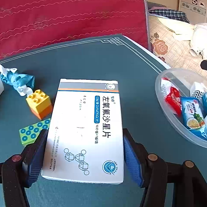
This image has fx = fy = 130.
What is the direct line distance between the teal table at x=89, y=56 and the bowl at x=160, y=100, in centimetres? Leave out the unit. -> 24.7
Work out how far the white medicine box at x=86, y=128 is from the crumpled blue wrapper at x=17, y=80. Measure in centimetres. Leave out the unit. -> 20.5
Can you estimate how wide the white medicine box at x=86, y=128 actually is, in centimetres? Leave out the unit. -> 6.1
What depth would a depth sensor at the camera report for the teal table at x=89, y=56, in centimetres? Leave out the unit. -> 38.5
